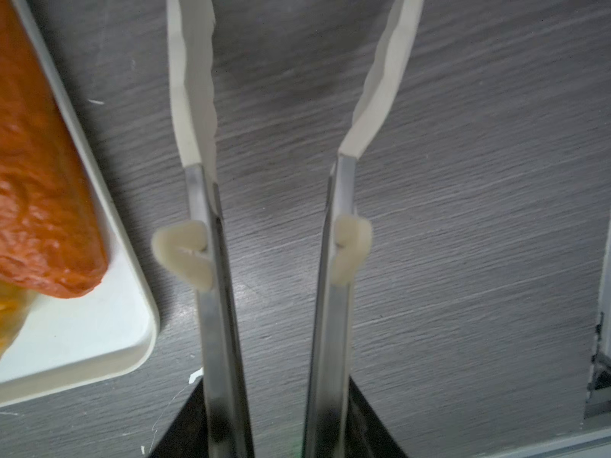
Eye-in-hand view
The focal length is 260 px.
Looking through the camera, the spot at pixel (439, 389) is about 0.209 meters away.
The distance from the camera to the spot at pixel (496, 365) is 0.209 meters.
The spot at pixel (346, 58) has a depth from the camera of 0.134 meters.
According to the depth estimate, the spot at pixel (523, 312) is 0.198 meters from the camera.
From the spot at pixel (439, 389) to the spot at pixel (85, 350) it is 0.256 meters.
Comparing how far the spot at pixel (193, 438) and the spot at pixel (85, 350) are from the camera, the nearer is the spot at pixel (193, 438).
